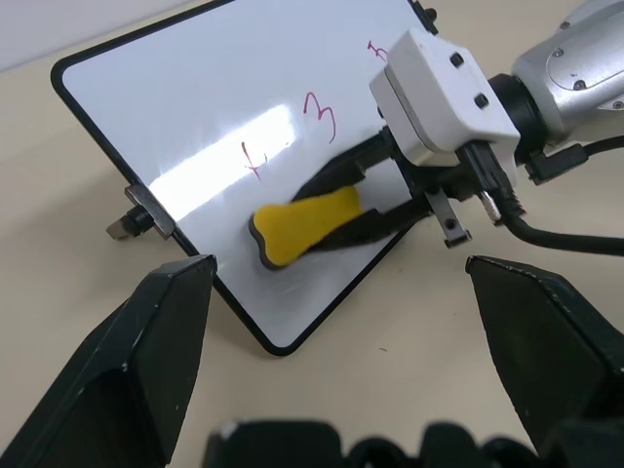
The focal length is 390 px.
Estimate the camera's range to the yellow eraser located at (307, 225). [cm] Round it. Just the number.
19

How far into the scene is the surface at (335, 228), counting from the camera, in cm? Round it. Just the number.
20

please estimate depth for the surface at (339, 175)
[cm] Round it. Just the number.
20

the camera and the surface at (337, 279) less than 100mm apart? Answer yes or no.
No.

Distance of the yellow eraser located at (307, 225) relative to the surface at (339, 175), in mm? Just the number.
33

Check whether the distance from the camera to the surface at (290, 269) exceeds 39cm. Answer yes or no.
No.

